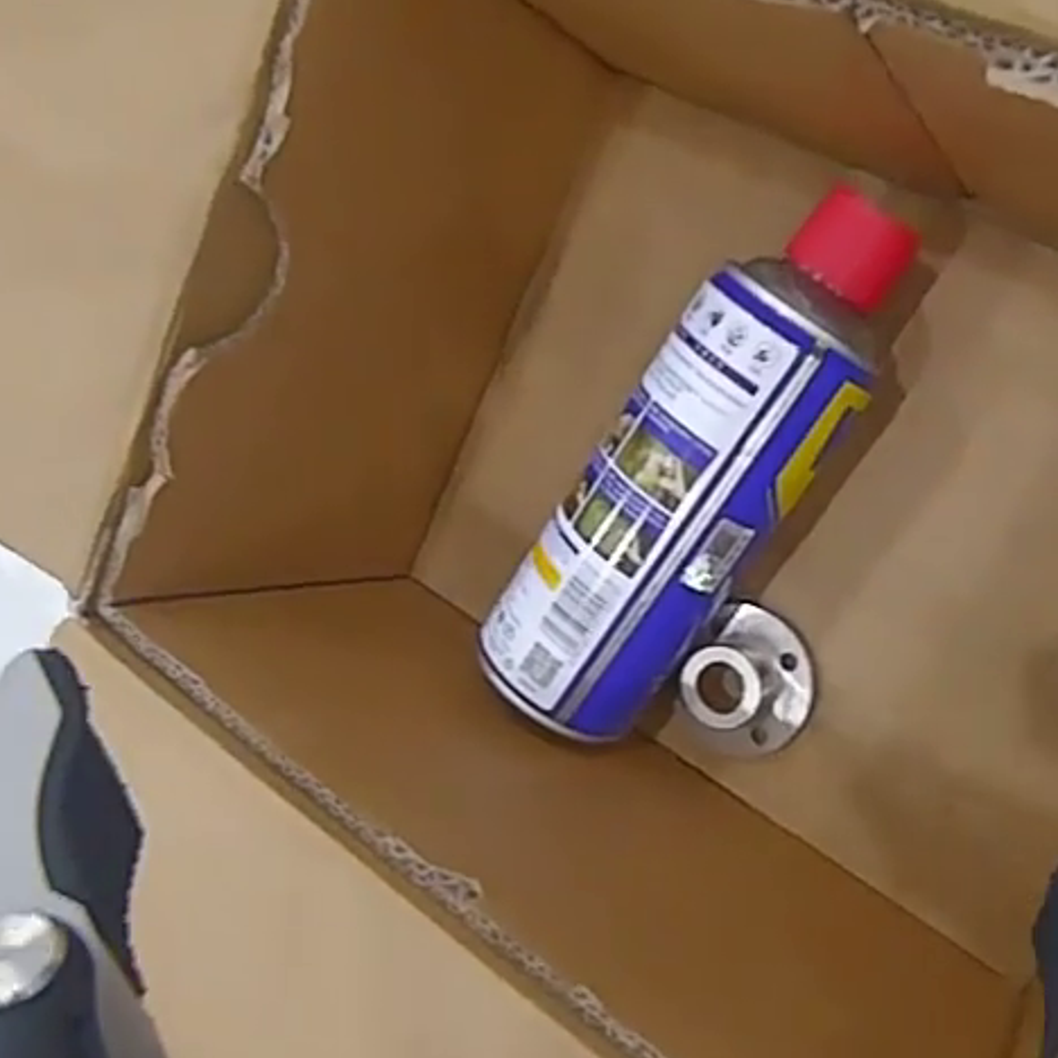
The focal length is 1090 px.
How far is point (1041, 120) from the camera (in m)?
0.223
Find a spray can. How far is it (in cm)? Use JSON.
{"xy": [729, 426], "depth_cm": 32.6}
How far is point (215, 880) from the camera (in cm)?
28.9
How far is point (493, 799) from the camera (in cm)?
33.1
